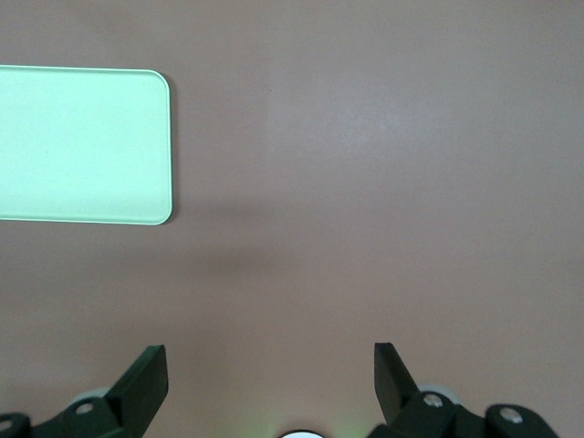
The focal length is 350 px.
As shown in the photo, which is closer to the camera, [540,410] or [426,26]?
[426,26]

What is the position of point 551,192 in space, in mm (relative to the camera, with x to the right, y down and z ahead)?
(455, -50, 618)

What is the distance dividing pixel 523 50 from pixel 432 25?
6.16 inches

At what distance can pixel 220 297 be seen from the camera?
2.190ft

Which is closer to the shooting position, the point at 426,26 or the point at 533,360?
the point at 426,26

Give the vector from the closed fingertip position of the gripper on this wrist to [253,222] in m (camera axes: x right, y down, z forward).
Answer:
(-0.063, -0.057, 0.477)

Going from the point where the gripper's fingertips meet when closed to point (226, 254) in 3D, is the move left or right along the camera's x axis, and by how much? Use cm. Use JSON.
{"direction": "left", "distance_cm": 11.4}

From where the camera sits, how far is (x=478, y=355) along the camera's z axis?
67.8cm

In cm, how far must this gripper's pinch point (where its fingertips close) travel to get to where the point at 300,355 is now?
56.0

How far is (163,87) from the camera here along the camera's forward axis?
1.962ft

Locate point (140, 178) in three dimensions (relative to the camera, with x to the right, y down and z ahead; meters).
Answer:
(-0.273, -0.075, 0.627)

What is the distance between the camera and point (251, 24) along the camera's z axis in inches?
22.83

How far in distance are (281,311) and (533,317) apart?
0.477 m

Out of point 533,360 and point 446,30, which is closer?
point 446,30

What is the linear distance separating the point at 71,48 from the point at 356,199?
55.1 centimetres

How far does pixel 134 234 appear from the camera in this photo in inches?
25.54

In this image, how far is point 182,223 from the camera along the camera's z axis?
2.111 feet

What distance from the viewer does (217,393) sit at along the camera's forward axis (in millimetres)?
705

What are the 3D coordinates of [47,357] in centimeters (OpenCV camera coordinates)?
(-49.2, 27.3, 69.8)

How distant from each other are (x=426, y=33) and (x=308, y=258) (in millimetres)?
430

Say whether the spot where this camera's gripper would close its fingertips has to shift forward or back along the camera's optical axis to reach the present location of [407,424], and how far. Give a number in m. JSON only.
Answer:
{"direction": "back", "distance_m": 0.071}

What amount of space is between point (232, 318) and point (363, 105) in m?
0.456

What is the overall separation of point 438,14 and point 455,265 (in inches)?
16.94

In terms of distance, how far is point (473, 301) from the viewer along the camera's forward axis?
25.92 inches

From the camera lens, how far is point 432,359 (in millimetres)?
681
